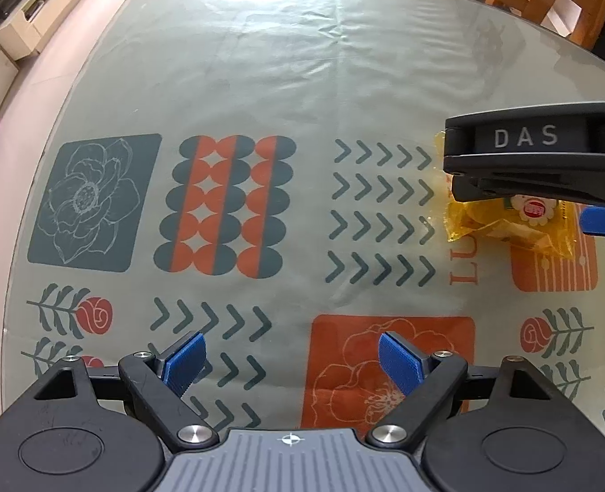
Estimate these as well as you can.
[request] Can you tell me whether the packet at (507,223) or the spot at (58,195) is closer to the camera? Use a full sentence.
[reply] Between the packet at (507,223) and the spot at (58,195), the one more in the foreground is the packet at (507,223).
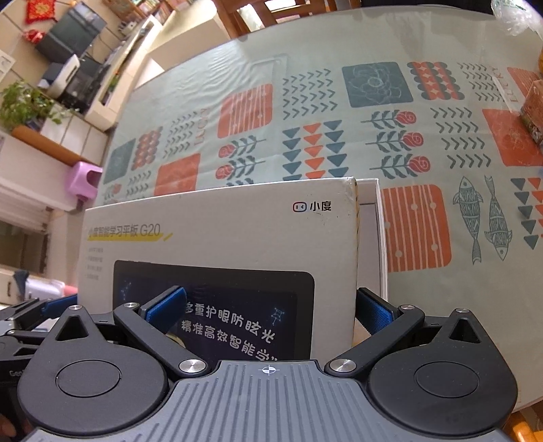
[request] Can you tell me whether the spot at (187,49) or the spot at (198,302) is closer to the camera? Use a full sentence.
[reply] Between the spot at (187,49) and the spot at (198,302), the one more in the foreground is the spot at (198,302).
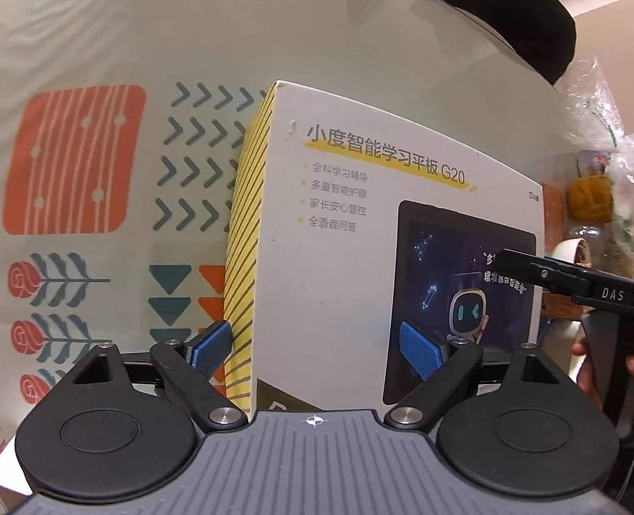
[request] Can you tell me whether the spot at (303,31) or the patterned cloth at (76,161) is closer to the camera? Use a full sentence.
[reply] Between the spot at (303,31) and the patterned cloth at (76,161), the one more in the foreground is the patterned cloth at (76,161).
